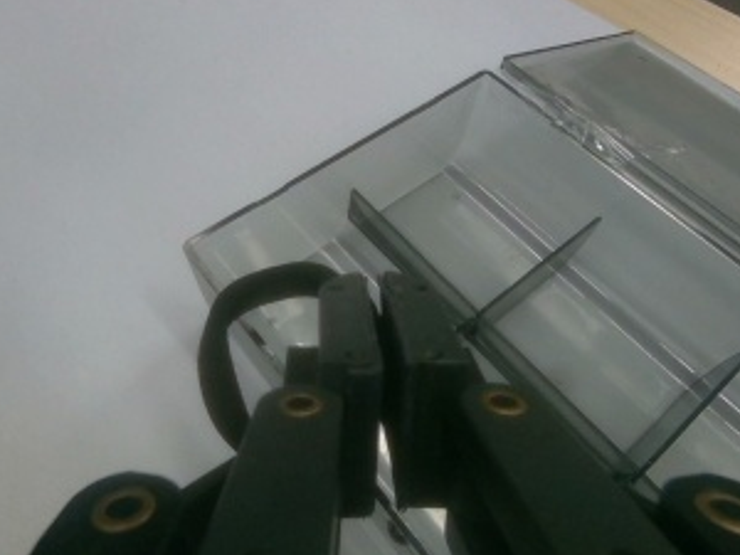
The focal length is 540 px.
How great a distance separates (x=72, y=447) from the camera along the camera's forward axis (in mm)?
157

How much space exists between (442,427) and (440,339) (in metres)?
0.013

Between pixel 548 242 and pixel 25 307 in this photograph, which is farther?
pixel 548 242

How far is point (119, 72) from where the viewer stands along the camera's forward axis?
24.0cm

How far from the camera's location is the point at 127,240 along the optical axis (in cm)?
19.6

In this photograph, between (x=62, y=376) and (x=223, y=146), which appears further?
(x=223, y=146)

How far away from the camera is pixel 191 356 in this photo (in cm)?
17.6

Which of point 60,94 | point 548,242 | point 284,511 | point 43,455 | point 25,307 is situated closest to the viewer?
point 284,511

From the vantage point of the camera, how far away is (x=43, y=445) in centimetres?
15.7

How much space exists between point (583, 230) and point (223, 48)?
0.603ft

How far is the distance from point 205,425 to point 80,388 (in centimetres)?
4.4

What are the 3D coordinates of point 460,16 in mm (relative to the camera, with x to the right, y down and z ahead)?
(45, -133, 278)

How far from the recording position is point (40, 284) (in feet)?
0.601

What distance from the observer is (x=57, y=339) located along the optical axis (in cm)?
17.4

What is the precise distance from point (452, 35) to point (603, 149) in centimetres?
12.7

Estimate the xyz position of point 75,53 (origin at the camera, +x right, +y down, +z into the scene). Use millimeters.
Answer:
(-141, -107, 244)

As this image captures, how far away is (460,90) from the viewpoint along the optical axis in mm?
186
